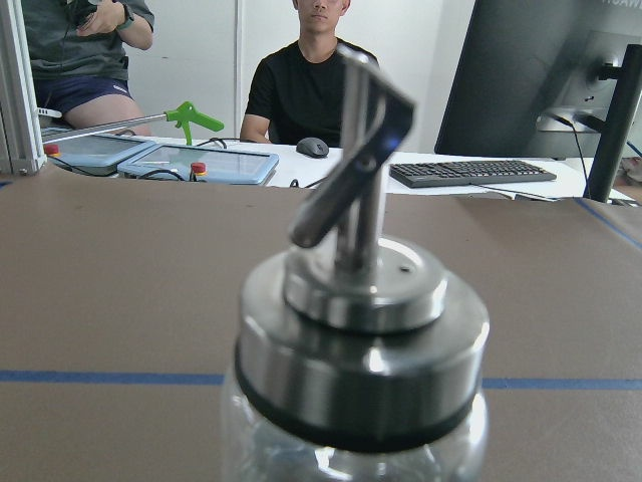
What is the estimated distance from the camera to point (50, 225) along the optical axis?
1.629 feet

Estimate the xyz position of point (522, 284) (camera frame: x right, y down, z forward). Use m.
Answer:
(0.199, 0.045, 0.461)

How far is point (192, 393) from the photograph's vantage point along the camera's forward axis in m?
0.292

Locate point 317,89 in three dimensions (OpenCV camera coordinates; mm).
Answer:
(-17, -524, 1626)

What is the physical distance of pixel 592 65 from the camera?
771mm

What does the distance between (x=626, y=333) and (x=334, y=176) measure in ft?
1.362

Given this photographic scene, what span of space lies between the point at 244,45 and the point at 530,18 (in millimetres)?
1912

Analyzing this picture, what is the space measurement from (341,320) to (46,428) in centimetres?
25.3

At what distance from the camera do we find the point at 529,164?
130.0 centimetres

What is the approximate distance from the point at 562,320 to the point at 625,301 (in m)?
0.092

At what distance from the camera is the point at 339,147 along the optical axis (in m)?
1.654

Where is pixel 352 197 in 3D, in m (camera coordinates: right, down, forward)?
(0.005, -0.008, 0.083)

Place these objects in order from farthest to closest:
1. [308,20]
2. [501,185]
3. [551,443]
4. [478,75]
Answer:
[308,20] > [501,185] > [478,75] > [551,443]

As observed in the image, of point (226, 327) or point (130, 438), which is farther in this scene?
point (226, 327)

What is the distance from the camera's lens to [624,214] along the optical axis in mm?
683

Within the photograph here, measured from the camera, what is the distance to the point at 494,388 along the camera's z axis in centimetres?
32.0

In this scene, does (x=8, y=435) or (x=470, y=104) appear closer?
(x=8, y=435)

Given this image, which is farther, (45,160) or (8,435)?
(45,160)

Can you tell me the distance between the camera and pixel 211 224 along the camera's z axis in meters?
0.534

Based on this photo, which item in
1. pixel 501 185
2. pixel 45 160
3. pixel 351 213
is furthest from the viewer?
pixel 501 185

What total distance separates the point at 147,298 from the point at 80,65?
55.17 inches

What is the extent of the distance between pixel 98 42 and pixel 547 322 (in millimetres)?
1628

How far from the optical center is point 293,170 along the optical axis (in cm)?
111.0
